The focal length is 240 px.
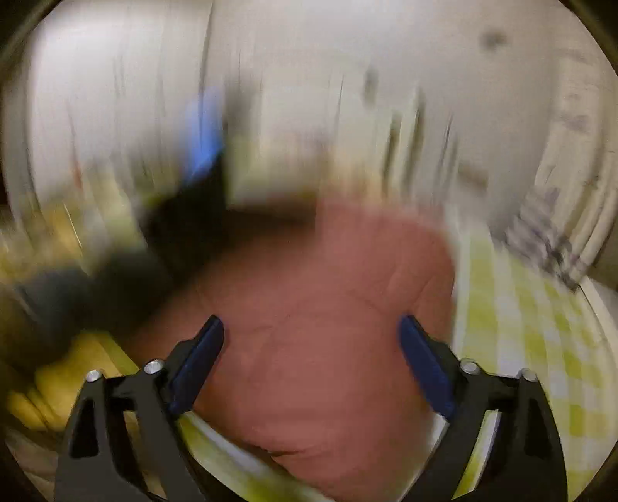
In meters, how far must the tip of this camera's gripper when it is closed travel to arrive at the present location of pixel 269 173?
0.47

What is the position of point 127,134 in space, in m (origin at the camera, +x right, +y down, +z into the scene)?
(-1.421, -0.938, 1.264)

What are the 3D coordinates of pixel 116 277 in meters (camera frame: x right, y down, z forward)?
(-0.134, 0.015, 0.125)

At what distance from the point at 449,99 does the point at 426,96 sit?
11.2cm

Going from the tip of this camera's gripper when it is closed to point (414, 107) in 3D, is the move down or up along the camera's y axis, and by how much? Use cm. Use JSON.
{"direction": "up", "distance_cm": 72.0}

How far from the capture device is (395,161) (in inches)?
40.50

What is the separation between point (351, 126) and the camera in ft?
3.51

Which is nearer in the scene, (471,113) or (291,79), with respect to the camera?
(471,113)

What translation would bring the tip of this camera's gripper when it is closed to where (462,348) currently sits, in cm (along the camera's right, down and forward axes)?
(17.2, 7.0, 8.8)

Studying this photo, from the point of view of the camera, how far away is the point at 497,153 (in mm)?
752

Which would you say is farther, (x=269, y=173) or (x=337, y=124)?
(x=337, y=124)

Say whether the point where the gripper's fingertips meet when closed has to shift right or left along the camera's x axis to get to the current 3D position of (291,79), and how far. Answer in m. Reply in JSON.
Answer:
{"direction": "left", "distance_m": 0.113}

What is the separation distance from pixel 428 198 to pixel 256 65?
138.4 centimetres

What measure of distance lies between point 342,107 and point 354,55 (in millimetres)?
326

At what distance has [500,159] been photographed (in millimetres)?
753

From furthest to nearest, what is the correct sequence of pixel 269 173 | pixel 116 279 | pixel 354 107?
1. pixel 354 107
2. pixel 269 173
3. pixel 116 279

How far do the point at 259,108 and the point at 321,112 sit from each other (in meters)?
0.47

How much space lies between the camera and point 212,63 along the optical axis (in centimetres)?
136.0

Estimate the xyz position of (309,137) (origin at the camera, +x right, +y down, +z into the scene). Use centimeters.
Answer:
(-0.6, -66.0, 122.8)

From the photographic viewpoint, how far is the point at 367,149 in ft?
3.56

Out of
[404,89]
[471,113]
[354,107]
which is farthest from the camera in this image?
[354,107]

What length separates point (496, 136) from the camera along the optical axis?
72.0 cm

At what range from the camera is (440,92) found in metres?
0.79

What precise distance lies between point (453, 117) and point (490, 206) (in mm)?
444

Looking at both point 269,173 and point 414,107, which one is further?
point 414,107

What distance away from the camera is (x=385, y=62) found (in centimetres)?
85.3

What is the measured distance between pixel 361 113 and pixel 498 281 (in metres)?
1.01
